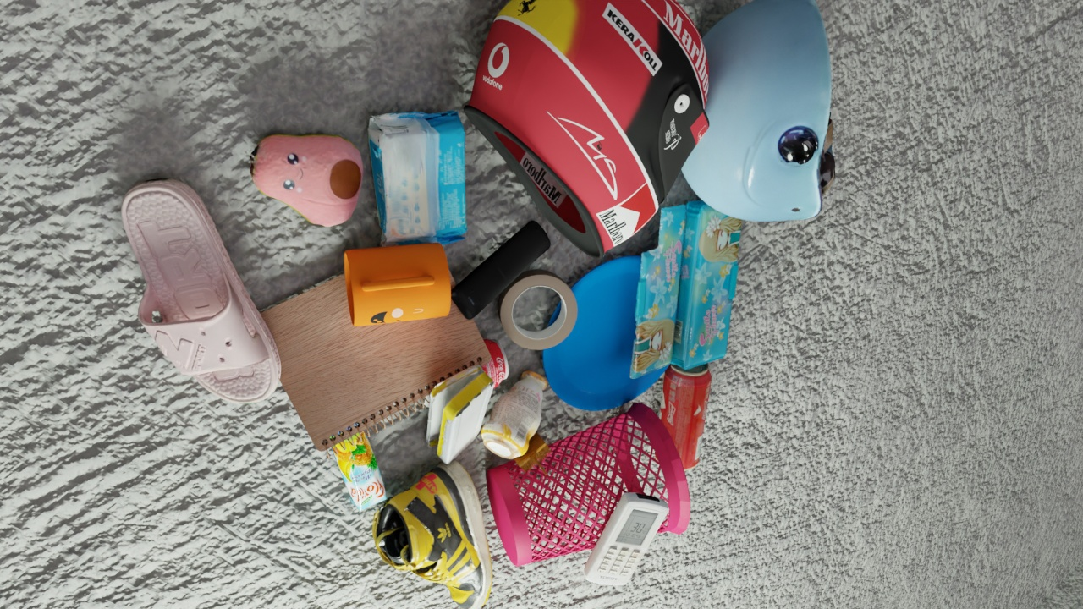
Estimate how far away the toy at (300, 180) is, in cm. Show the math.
Edge pixels: (250, 172), (362, 172)
Physical span: about 10.8 cm
Apparent span = 362 - 250 = 112 px
Focal length: about 780 px
Depth = focal length * physical span / apparent span = 780 * 10.8 / 112 = 75.2 cm
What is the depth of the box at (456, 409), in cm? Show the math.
Edge pixels: (476, 366), (446, 463)
Physical span: about 11.6 cm
Apparent span = sqrt((476 - 446)^2 + (463 - 366)^2) = 102 px
Depth = focal length * physical span / apparent span = 780 * 11.6 / 102 = 88.7 cm
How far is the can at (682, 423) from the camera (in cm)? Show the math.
Edge pixels: (699, 367), (690, 468)
Physical span: about 14.9 cm
Apparent span = sqrt((699 - 690)^2 + (468 - 367)^2) = 101 px
Depth = focal length * physical span / apparent span = 780 * 14.9 / 101 = 115.1 cm
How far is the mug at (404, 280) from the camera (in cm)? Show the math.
Edge pixels: (346, 288), (450, 276)
Physical span: about 10.5 cm
Apparent span = sqrt((450 - 346)^2 + (288 - 276)^2) = 105 px
Depth = focal length * physical span / apparent span = 780 * 10.5 / 105 = 78.0 cm
